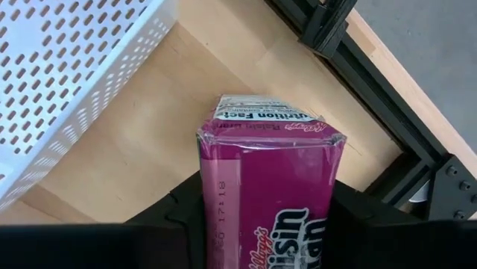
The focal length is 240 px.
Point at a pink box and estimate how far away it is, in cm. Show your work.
Location: (270, 202)
Endpoints: (202, 181), (334, 181)
Size in the image = 334 - 202 = 132 px
Physical size ≈ 3.6 cm
Distance from the camera = focal length · physical size / size in the image = 240 · 3.6 / 132 = 6.5 cm
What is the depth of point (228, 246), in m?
0.070
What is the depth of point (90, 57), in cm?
16.6
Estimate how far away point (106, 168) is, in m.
0.186
